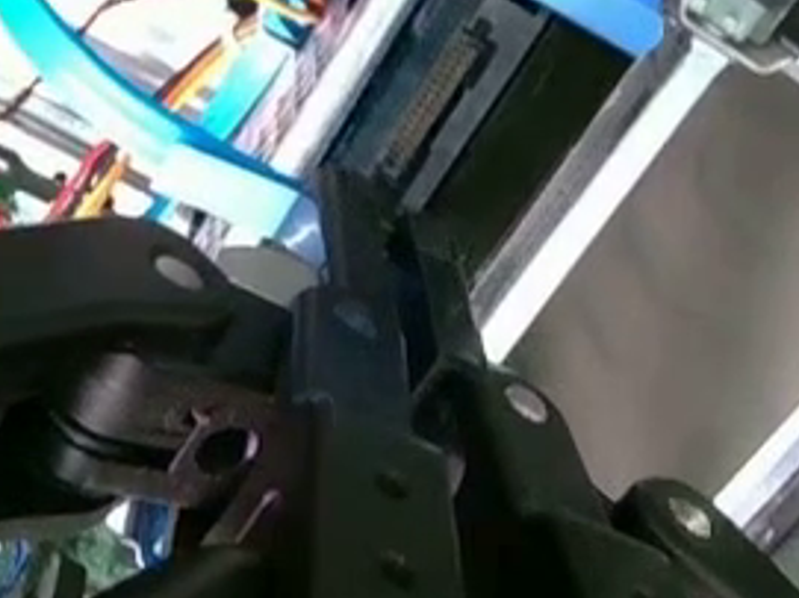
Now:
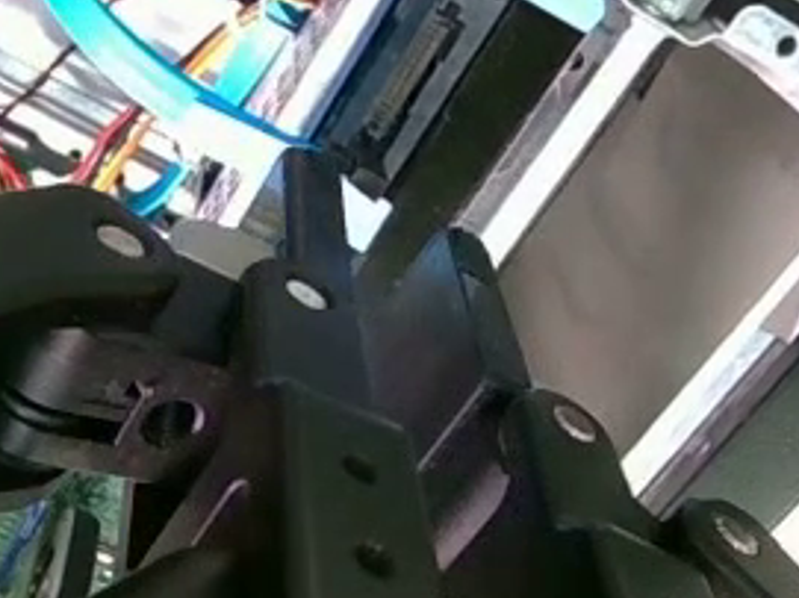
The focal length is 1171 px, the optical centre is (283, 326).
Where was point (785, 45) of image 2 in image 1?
out of view
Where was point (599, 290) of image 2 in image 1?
[631, 330]
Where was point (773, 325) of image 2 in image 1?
out of view
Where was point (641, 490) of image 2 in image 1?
hidden
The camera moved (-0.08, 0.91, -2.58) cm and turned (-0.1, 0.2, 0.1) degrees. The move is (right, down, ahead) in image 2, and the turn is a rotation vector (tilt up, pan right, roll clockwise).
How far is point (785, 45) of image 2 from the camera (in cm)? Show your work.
In image 1: out of view, so can't triangulate
Depth by eye ~ 17.3 cm
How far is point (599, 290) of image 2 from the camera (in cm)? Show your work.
In image 1: (631, 330)
Lens distortion: small
With the camera's turn undone = (631, 330) rotated by (0.1, -0.2, -0.1) degrees = (627, 327)
Shift in y = 327 - 290 = 37 px
Pixels from centre = 327 - 326 = 1 px
Depth = (focal length * move down - pixels from centre * move ahead) / shift = (1171 * 0.91 - 1 * (-2.58)) / 37 = (1065.61 - (-2.58)) / 37 = 1068.19 / 37 = 28.9 cm
